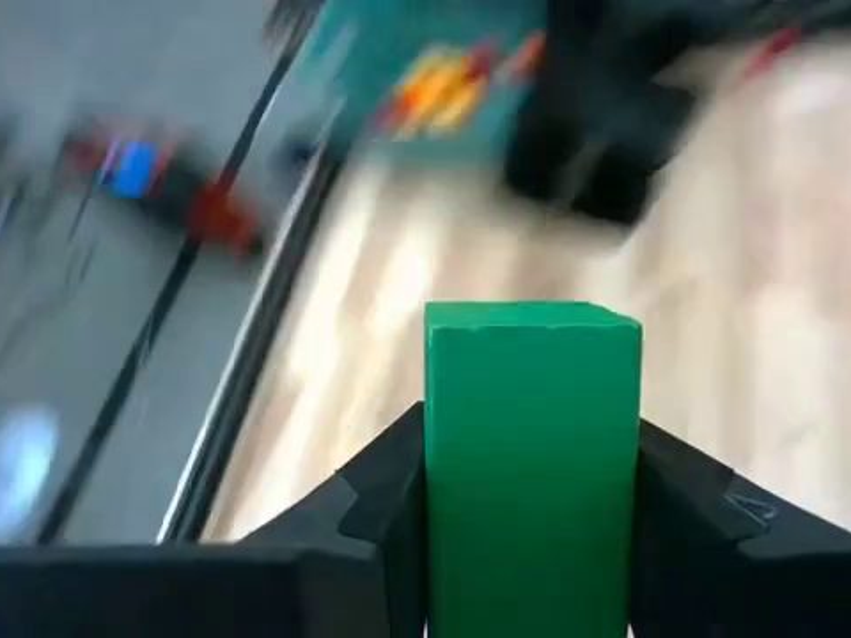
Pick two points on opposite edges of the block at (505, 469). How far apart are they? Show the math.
Physical span: about 2.9 cm
Edges: (426, 469), (633, 469)
Apparent span = 633 - 426 = 207 px
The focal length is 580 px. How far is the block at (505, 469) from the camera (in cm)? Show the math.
Distance = focal length * physical span / apparent span = 580 * 2.9 / 207 = 8.1 cm
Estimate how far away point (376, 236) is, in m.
0.57
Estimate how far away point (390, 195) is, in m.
0.59
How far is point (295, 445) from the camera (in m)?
0.49
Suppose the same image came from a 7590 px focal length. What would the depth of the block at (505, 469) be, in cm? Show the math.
Distance = focal length * physical span / apparent span = 7590 * 2.9 / 207 = 106.3 cm
